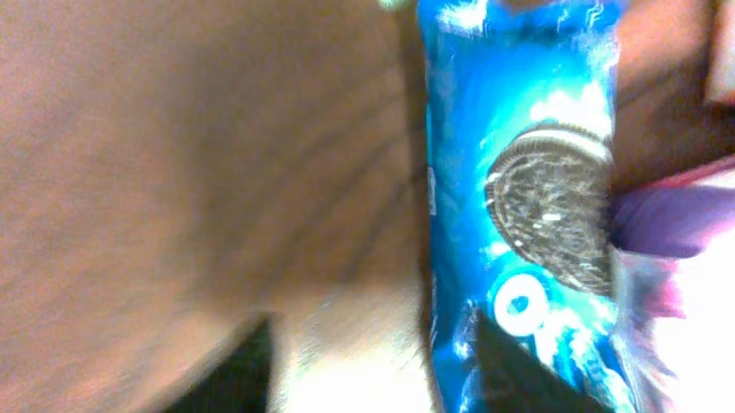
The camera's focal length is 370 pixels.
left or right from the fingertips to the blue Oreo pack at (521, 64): Right.
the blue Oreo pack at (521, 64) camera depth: 11.1 cm.
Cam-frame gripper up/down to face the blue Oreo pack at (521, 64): Up.
